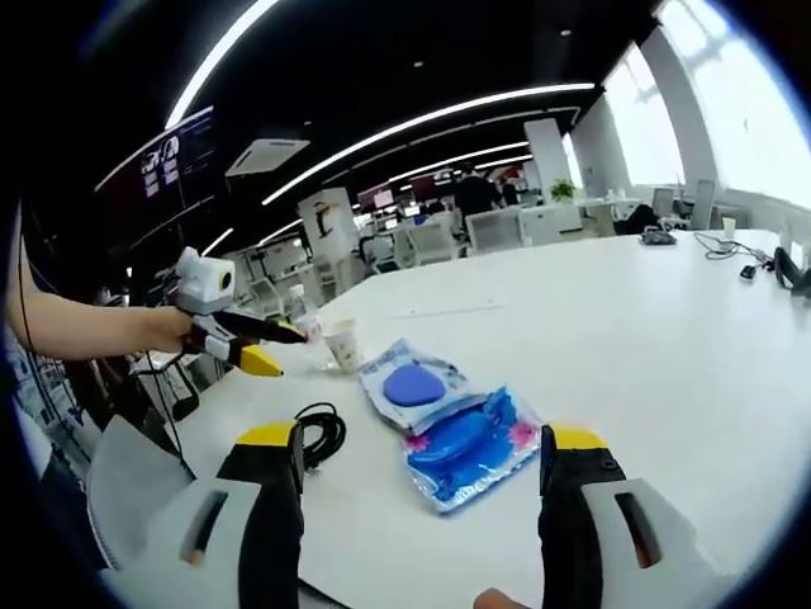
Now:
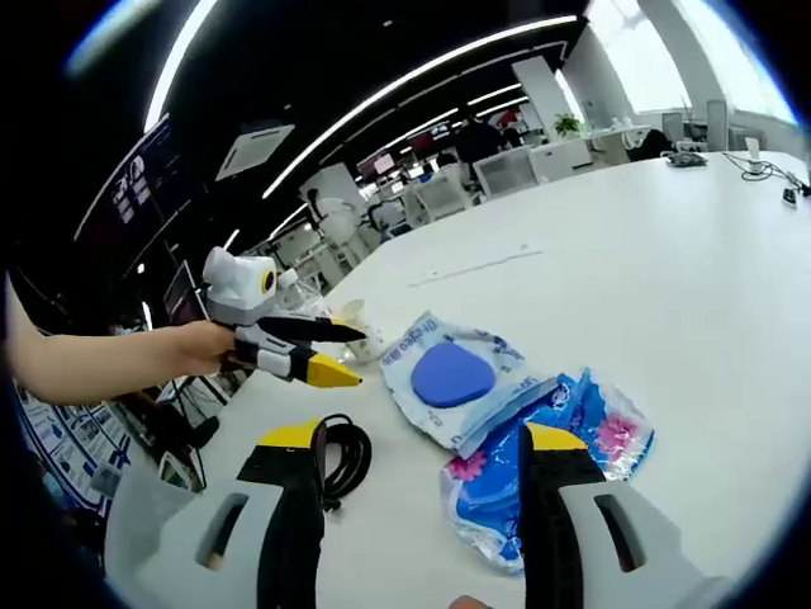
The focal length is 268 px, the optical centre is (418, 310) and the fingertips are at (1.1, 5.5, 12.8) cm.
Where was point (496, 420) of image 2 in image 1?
[440, 416]
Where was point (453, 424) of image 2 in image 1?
[410, 416]
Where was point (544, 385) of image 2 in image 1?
[477, 397]
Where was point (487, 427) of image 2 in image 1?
[432, 420]
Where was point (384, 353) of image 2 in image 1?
[364, 366]
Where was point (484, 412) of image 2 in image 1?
[433, 411]
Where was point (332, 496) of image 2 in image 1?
[313, 459]
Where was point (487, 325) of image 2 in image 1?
[447, 356]
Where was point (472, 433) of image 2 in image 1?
[423, 418]
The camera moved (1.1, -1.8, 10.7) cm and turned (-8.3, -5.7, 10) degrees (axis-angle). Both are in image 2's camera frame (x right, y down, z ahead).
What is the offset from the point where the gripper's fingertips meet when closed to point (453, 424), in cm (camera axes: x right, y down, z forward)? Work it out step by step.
Match in image 1: (410, 416)
Lens distortion: small
With the camera's turn undone = (410, 416) rotated by (8.3, 5.7, -10) degrees = (451, 371)
Parallax in y = 371 - 424 = -53 px
Pixels from centre = 371 - 310 = 61 px
Depth = (focal length × move down - pixels from centre × move ahead) / parallax = (268 × (-1.8) - 61 × 10.7) / (-53) = (-482.4 - 652.7) / (-53) = -1135.1 / (-53) = 21.4 cm
Right of the camera ≈ 3.0 cm
Down from the camera ≈ 9.9 cm
Offset = (right, down, depth) - fingertips = (3.0, 9.9, 21.4) - (1.1, 5.5, 12.8) = (1.9, 4.4, 8.6) cm
If I closed now, would that point be between the fingertips? no
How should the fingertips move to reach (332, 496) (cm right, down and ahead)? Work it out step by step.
Match in image 1: (313, 459)
Lens distortion: too large to triangulate
Depth by eye ≈ 19.9 cm
Right of the camera ≈ -8.1 cm
Down from the camera ≈ 17.7 cm
Offset = (right, down, depth) - fingertips = (-8.1, 17.7, 19.9) - (1.1, 5.5, 12.8) = (-9.2, 12.2, 7.1) cm
If I closed now, would that point be between the fingertips? no
